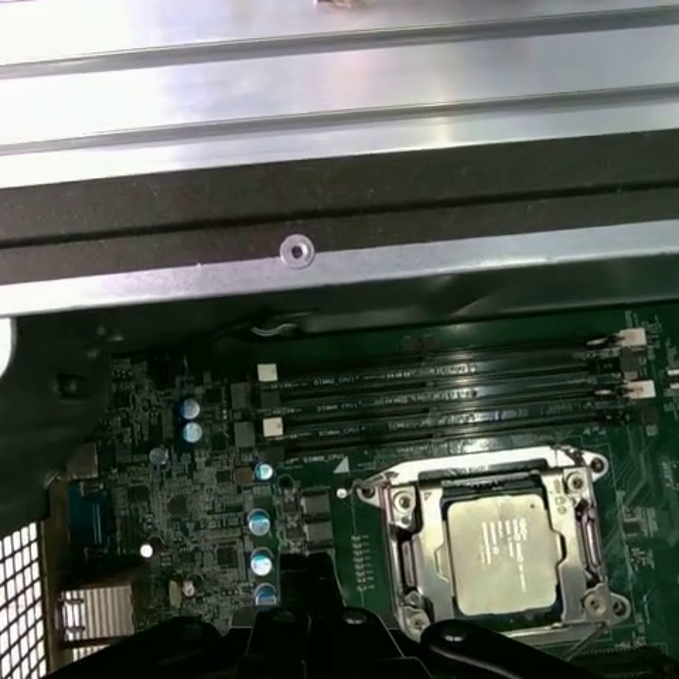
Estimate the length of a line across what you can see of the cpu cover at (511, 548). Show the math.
True span ~ 8.5 cm
Endpoints: (386, 564), (601, 537)
Span in pixels = sqrt((601 - 386)**2 + (564 - 537)**2) = 217 px
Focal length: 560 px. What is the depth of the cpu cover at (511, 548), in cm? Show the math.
Distance from the camera = focal length * true span / span in pixels = 560 * 8.5 / 217 = 21.9 cm
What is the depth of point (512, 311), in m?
0.226
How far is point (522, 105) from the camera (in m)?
0.266
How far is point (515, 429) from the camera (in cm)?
22.6
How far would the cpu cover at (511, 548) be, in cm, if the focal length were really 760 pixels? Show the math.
Distance from the camera = focal length * true span / span in pixels = 760 * 8.5 / 217 = 29.8 cm
